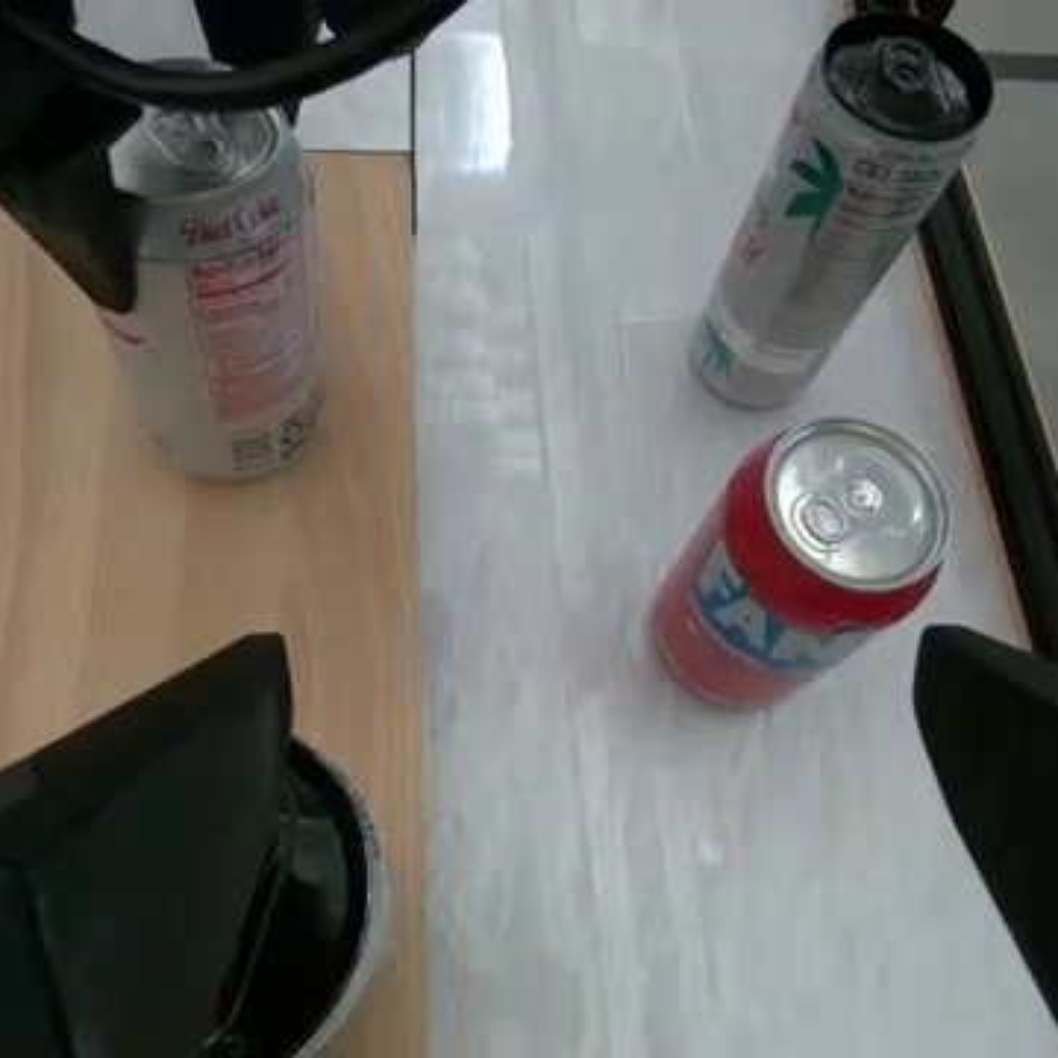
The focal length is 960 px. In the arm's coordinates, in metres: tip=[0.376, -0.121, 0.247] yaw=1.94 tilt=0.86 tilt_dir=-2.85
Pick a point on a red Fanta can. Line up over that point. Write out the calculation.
Red Fanta can: pixel (803, 559)
Where the gripper would land: (481, 926)
Offset right in the image ≈ 0.080 m
Offset up in the image ≈ 0.082 m
Image right, in the arm's axes = (cos(yaw), sin(yaw)) = (cos(1.94), sin(1.94)) = (-0.361, 0.933)
Image up, in the arm's axes = (-sin(yaw), cos(yaw)) = (-0.933, -0.361)
Move = offset right × image right + offset up × image up = 0.080 × (-0.361, 0.933) + 0.082 × (-0.933, -0.361) = (-0.105, 0.045) m
New position = tip + move = (0.376, -0.121) + (-0.105, 0.045) = (0.271, -0.076) m
Length of the move = √((-0.105)² + 0.045²) = 0.114 m
Lined up before the move (within 0.02 m)? 0.114 ≥ 0.02, so no
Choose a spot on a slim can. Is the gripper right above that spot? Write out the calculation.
Slim can: pixel (839, 204)
Where the gripper would land: (481, 926)
Offset right in the image ≈ 0.106 m
Offset up in the image ≈ 0.208 m
Image right, in the arm's axes = (cos(yaw), sin(yaw)) = (cos(1.94), sin(1.94)) = (-0.361, 0.933)
Image up, in the arm's axes = (-sin(yaw), cos(yaw)) = (-0.933, -0.361)
Move = offset right × image right + offset up × image up = 0.106 × (-0.361, 0.933) + 0.208 × (-0.933, -0.361) = (-0.232, 0.024) m
New position = tip + move = (0.376, -0.121) + (-0.232, 0.024) = (0.144, -0.097) m
Length of the move = √((-0.232)² + 0.024²) = 0.233 m
Lined up (within 0.02 m)? 0.233 ≥ 0.02, so no
